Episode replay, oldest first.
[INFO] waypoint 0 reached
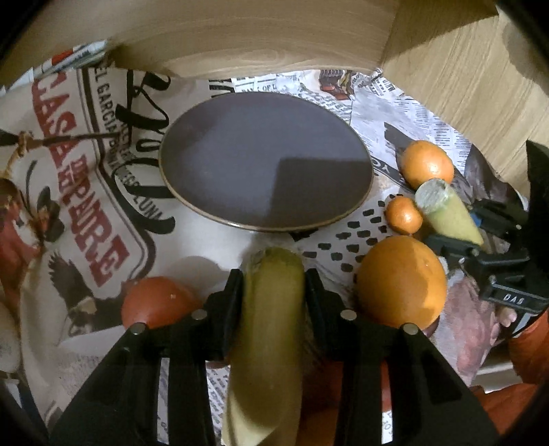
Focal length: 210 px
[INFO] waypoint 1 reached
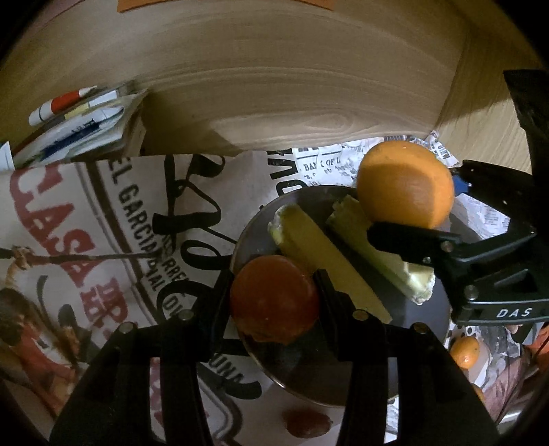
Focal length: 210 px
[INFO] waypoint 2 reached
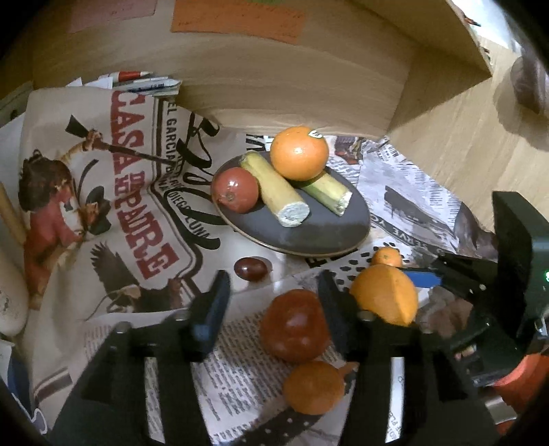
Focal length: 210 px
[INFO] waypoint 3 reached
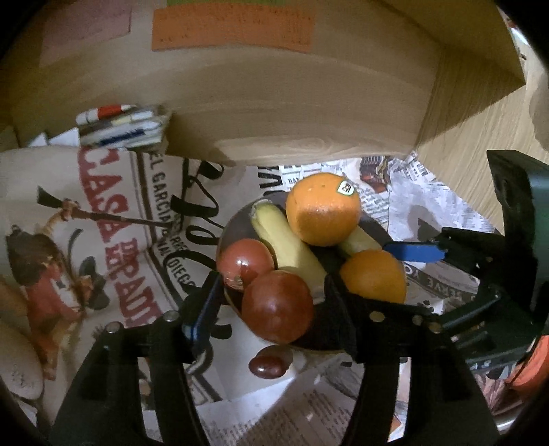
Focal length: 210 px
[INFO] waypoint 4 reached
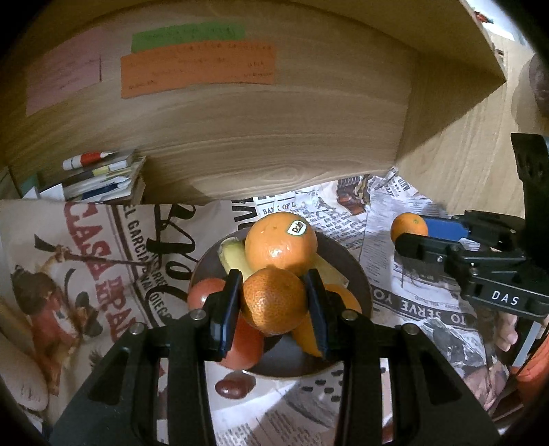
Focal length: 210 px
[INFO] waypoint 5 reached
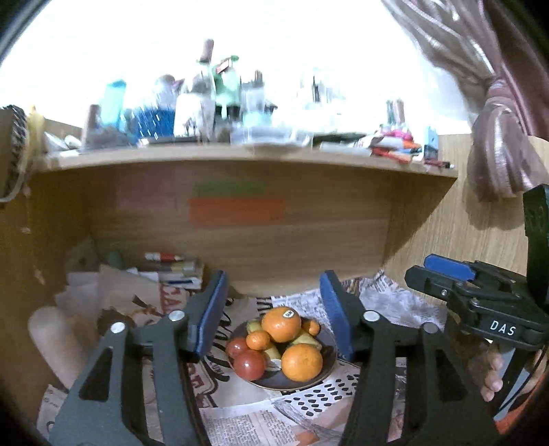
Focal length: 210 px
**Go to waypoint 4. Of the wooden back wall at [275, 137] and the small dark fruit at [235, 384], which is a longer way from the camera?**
the wooden back wall

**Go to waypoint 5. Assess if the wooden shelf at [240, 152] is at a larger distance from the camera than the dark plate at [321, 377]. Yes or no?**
no

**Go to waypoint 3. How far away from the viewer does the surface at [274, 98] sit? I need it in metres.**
0.255 m

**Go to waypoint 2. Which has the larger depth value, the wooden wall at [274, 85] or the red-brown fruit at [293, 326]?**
the wooden wall

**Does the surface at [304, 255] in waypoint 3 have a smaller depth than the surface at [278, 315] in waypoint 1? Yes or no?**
no

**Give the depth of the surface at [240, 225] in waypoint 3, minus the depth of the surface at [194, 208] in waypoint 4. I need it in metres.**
-0.037 m

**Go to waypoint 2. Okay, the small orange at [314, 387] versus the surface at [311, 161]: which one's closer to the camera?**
the small orange at [314, 387]

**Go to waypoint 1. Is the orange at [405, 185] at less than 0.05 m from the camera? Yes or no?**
no

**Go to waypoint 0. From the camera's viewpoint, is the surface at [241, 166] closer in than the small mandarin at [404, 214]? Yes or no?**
no

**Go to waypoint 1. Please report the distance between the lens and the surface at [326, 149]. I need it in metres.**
0.269 m

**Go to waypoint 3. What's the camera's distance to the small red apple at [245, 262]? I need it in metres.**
0.156 m

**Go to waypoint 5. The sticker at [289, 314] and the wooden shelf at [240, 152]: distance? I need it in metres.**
0.256 m

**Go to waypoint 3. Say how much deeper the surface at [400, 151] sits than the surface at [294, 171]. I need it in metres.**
0.062 m

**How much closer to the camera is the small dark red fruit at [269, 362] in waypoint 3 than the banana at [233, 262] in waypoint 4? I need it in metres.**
0.084 m

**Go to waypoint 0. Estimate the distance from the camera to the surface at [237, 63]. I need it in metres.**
0.252 m

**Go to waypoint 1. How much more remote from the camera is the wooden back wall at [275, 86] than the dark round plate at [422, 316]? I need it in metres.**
0.054 m

